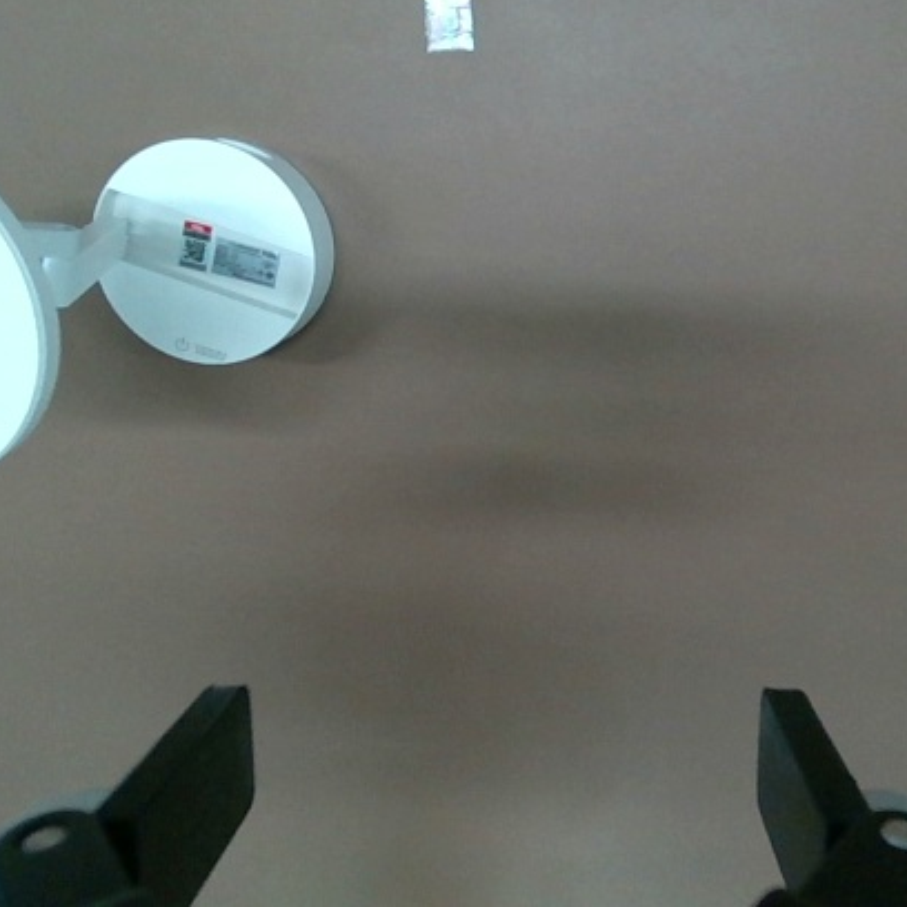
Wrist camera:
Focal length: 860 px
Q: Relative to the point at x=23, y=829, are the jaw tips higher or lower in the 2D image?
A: In the 2D image, the jaw tips appear higher than the point at x=23, y=829.
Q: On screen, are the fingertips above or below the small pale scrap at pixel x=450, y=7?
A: In the picture, the fingertips are below the small pale scrap at pixel x=450, y=7.
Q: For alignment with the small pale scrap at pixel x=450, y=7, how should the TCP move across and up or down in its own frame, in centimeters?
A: The gripper should go 4.8 cm left and 23.1 cm up.
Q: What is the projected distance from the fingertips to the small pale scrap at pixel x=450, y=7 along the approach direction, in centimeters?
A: About 30.0 cm, forward only.
